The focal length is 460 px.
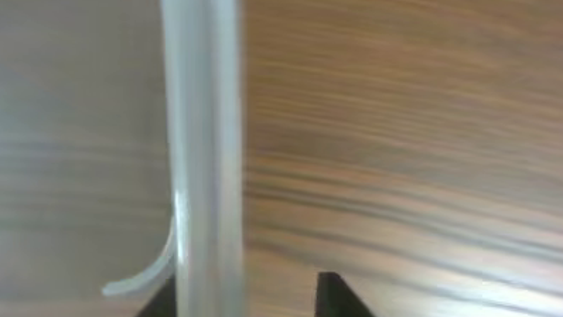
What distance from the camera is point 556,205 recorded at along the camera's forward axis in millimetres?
165

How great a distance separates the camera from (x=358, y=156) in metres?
0.157

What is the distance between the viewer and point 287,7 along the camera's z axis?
145mm

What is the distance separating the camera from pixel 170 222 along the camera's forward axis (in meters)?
0.159

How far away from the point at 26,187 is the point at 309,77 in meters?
0.104

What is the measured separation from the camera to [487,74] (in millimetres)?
153

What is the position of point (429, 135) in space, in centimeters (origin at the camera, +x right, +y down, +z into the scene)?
(4.9, -0.8, 15.7)

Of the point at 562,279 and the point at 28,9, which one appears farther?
the point at 562,279

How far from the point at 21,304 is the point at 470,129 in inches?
6.65

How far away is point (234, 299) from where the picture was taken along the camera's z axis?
6.57 inches

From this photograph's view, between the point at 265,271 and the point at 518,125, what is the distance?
9.9cm

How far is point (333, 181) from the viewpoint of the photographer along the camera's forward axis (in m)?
0.159

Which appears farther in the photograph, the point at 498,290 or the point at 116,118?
the point at 498,290

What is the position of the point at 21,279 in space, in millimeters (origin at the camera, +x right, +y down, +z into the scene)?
(-93, 43, 161)

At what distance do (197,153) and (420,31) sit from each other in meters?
0.084

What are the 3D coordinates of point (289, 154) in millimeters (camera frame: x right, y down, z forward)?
(2, -1, 156)

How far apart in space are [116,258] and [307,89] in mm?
89

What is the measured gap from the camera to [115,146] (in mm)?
152

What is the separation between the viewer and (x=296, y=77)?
5.91 inches

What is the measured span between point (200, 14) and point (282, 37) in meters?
0.028
